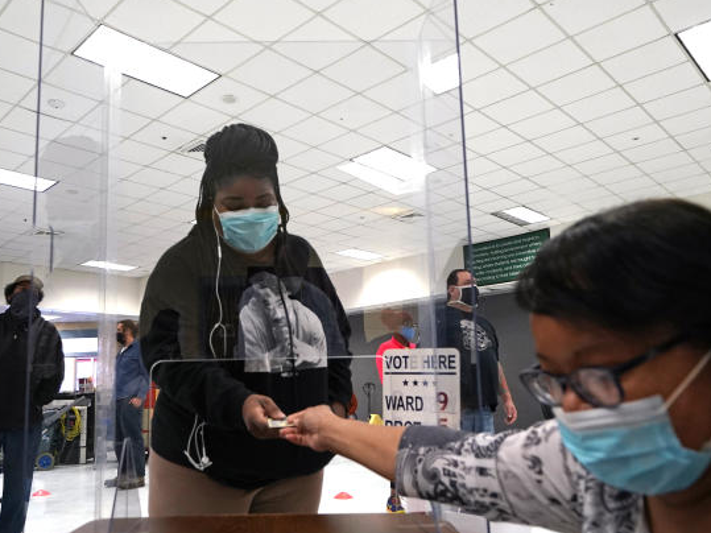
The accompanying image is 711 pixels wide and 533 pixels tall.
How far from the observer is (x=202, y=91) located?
1.07 meters

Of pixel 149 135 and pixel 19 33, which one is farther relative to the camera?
pixel 19 33

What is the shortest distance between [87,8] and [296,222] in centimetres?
284

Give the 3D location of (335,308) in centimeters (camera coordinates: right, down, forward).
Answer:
(-5, 9, 119)

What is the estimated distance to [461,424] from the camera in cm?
111

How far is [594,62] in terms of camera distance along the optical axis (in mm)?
4352

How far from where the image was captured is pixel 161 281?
3.61ft

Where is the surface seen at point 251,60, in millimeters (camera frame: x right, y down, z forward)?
(-221, -424, 1202)

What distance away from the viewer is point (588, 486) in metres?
0.69

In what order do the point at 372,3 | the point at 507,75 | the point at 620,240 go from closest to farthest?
the point at 620,240, the point at 372,3, the point at 507,75

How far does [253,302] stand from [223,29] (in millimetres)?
3017

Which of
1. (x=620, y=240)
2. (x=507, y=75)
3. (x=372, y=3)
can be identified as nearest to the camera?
(x=620, y=240)

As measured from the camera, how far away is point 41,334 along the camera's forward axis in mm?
1116

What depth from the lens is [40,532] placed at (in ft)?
3.15

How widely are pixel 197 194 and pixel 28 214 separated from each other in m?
6.39

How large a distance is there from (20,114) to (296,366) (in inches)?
174

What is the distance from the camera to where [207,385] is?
103 centimetres

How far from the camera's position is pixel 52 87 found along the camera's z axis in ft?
3.72

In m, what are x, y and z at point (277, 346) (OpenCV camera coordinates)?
(-0.15, 0.16, 1.10)

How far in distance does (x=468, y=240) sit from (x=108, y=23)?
3.08 meters

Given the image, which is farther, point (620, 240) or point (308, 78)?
point (308, 78)

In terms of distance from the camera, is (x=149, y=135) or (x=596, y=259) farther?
(x=149, y=135)

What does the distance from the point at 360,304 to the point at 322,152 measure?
0.38m
